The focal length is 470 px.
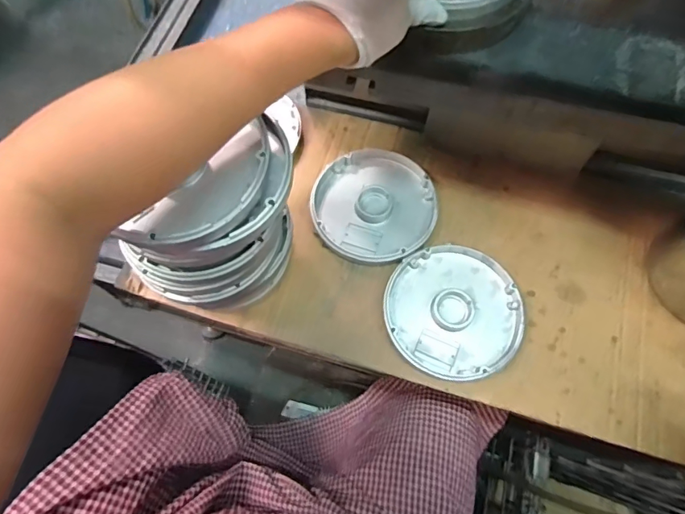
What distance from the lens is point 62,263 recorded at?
22.5 centimetres

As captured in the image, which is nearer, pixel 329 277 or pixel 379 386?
pixel 329 277

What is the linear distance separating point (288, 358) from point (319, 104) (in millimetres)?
717

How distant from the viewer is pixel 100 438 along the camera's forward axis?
0.45m

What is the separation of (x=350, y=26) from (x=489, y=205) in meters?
0.29

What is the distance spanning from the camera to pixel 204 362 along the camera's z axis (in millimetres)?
1294

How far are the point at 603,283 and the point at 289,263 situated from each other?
341 millimetres

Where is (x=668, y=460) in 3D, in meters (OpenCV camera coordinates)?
(0.306, 0.191, 0.451)

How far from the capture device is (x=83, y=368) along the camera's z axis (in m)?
0.45

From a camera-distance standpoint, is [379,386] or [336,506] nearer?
[336,506]

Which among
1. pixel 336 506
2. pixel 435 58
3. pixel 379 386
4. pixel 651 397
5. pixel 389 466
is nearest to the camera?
pixel 435 58

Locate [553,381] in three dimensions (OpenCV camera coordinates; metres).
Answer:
(0.213, 0.126, 0.483)

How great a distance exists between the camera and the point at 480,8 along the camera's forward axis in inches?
15.52

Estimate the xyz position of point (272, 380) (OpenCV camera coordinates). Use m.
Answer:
(-0.171, 0.303, 1.158)

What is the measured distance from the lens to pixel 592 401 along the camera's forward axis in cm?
47.2

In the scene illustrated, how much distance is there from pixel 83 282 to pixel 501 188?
459 mm

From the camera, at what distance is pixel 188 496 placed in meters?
0.51

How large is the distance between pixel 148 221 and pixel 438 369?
0.31m

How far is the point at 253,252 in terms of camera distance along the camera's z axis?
384 mm

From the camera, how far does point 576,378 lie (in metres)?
0.48

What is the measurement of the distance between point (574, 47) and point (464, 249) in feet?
0.70

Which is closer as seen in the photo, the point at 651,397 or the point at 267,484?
the point at 651,397

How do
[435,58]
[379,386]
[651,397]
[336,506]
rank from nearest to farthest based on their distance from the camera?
[435,58], [651,397], [336,506], [379,386]
